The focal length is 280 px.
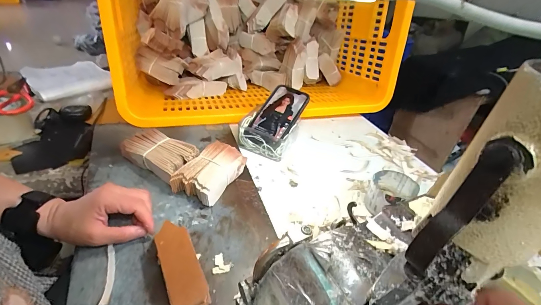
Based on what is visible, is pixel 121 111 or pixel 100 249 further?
pixel 121 111

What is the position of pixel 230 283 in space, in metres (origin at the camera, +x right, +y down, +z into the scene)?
(-0.048, 0.158, 0.343)

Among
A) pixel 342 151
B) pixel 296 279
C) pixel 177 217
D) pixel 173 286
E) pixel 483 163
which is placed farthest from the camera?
pixel 342 151

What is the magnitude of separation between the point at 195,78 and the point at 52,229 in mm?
458

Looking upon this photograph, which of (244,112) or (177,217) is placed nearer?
(177,217)

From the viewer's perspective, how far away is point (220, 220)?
413 millimetres

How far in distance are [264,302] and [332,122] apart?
520 mm

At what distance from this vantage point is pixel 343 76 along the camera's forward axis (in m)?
0.864

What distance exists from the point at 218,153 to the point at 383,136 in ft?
1.263

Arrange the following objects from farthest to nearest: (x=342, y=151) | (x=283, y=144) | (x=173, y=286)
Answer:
(x=342, y=151)
(x=283, y=144)
(x=173, y=286)

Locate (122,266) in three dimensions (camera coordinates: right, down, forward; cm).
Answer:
(-18.1, 13.9, 34.4)

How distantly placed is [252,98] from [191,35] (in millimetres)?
240

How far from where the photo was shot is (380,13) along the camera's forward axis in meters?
0.707

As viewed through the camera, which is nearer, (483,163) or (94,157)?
(483,163)

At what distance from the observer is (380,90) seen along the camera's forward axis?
739 mm

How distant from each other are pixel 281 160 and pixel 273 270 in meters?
0.317

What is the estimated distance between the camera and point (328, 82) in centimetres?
86.8

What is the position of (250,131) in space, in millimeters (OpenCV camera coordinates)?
(-38, -40, 540)

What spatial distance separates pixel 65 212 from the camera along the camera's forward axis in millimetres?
338

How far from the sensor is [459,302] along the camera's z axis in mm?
173

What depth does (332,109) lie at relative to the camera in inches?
26.41

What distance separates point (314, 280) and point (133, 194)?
0.870 feet

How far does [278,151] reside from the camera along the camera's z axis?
1.739 ft
